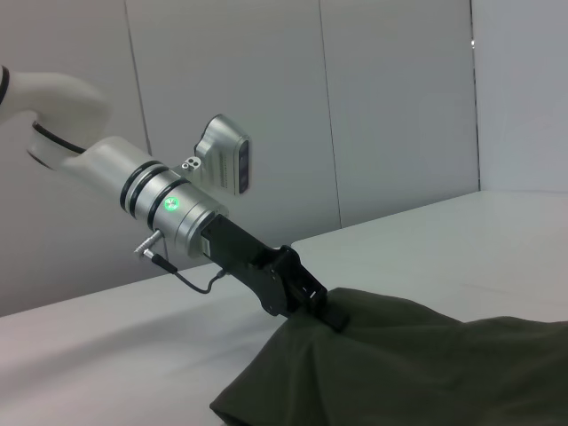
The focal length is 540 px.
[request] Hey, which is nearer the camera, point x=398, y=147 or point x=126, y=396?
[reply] Point x=126, y=396.
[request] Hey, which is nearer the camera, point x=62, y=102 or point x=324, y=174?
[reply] Point x=62, y=102.
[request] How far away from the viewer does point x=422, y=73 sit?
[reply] ~126.2 cm.
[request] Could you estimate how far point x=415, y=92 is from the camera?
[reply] ~126.2 cm.
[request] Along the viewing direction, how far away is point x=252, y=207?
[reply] ~111.3 cm.
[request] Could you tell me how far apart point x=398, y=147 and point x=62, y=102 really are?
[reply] ~85.6 cm.
